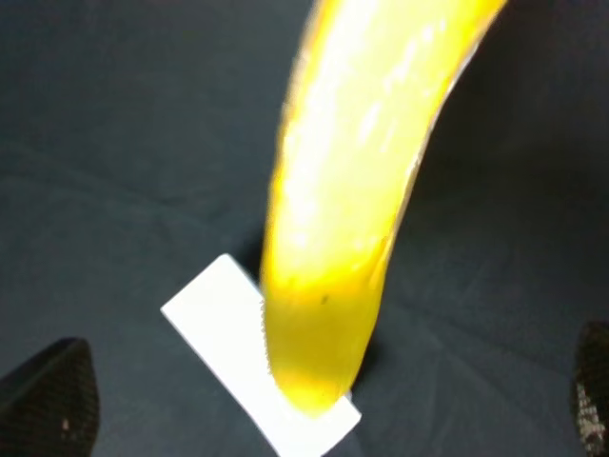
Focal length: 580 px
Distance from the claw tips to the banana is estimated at 1 inch.
